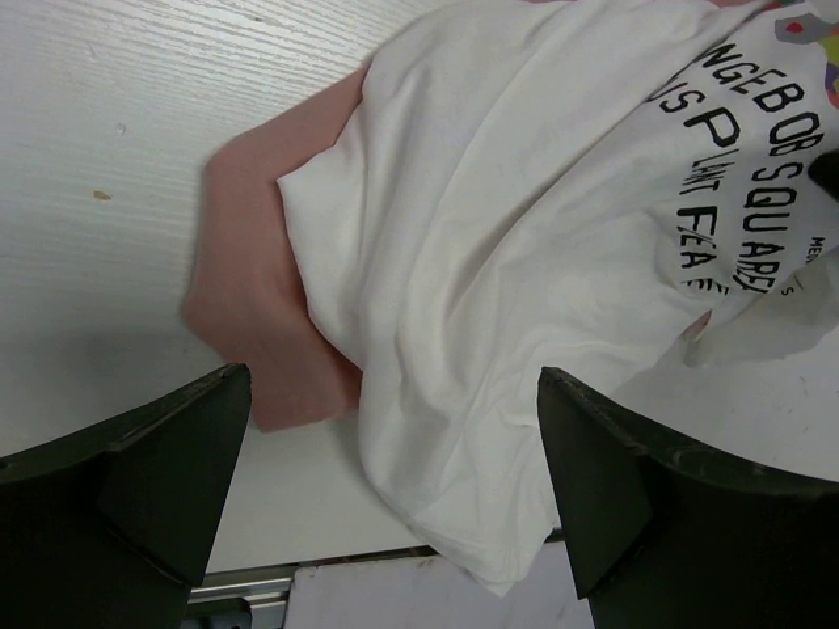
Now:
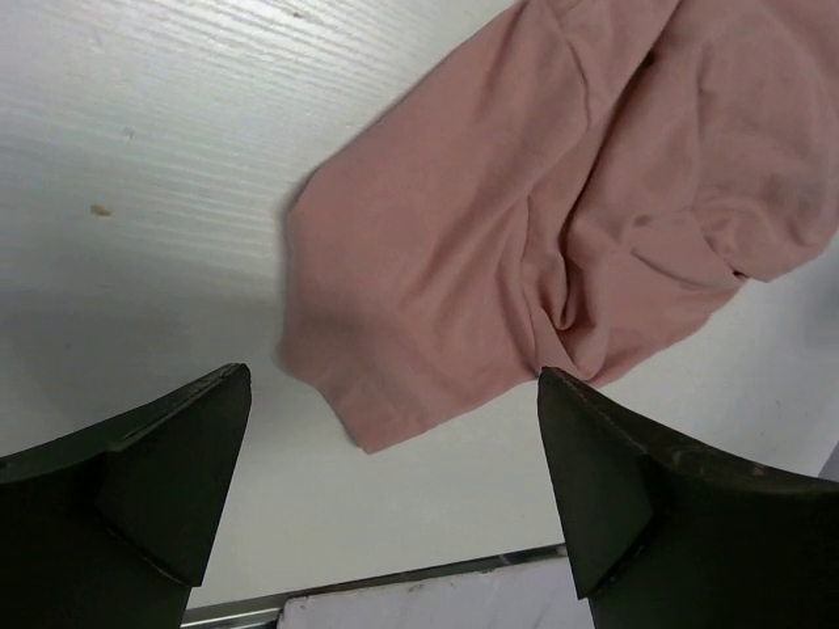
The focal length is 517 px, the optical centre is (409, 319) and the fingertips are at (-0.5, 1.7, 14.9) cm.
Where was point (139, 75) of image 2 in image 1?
[127, 79]
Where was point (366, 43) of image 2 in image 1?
[322, 40]
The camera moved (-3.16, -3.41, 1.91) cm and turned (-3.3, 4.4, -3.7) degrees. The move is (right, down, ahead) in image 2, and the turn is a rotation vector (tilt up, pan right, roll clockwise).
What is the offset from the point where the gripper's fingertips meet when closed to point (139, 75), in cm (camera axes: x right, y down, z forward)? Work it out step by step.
Match in image 1: (127, 79)
Lens distortion: small
Without the rotation = (127, 79) rotated by (3.3, -4.4, 3.7) degrees = (82, 9)
Shift in y = 9 − 75 = -66 px
Pixels from centre = 9 − 319 = -310 px
Depth = (focal length × move down − pixels from centre × move ahead) ÷ shift = (517 × (-3.41) − (-310) × 1.91) ÷ (-66) = (-1762.97 − (-592.1)) ÷ (-66) = -1170.87 ÷ (-66) = 17.7 cm
Right of the camera ≈ -9.4 cm
Down from the camera ≈ -8.5 cm
From the fingertips = (right, down, depth) − fingertips = (-9.4, -8.5, 17.7) − (-0.5, 1.7, 14.9) = (-8.9, -10.2, 2.8) cm
Between the fingers? no
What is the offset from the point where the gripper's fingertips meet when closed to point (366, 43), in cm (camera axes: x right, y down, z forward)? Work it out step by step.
Match in image 1: (322, 40)
Lens distortion: small
Without the rotation = (322, 40) rotated by (3.3, -4.4, 3.7) degrees = (297, -11)
Shift in x = 297 − 366 = -69 px
Pixels from centre = 297 − 409 = -112 px
Depth = (focal length × move right − pixels from centre × move ahead) ÷ shift = (517 × (-3.16) − (-112) × 1.91) ÷ (-69) = (-1633.72 − (-213.92)) ÷ (-69) = -1419.8 ÷ (-69) = 20.6 cm
Right of the camera = (x − centre x) × depth ÷ focal length = (366 − 409) × 20.6 ÷ 517 = -1.7 cm
Down from the camera = (y − centre y) × depth ÷ focal length = (43 − 319) × 20.6 ÷ 517 = -11.0 cm
From the fingertips = (right, down, depth) − fingertips = (-1.7, -11.0, 20.6) − (-0.5, 1.7, 14.9) = (-1.2, -12.7, 5.7) cm
Between the fingers? no
